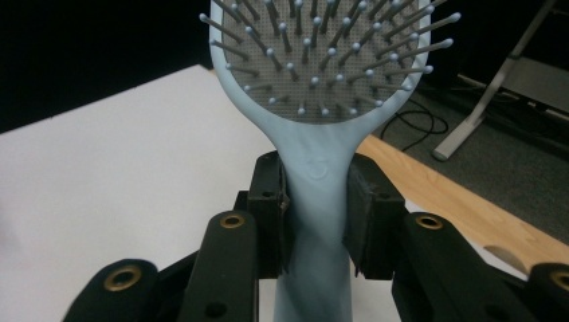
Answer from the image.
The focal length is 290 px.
### Along the viewing direction, how far away is pixel 285,163 in m? Number only.
0.086

### What depth would a depth sensor at the camera report for pixel 423,31 in m? Number only.
0.076

### How much distance separates the camera from pixel 360,79 in m? Number only.
0.082

### what is distance between pixel 360,79 and pixel 423,31
Report lengths in m. Number only.
0.020

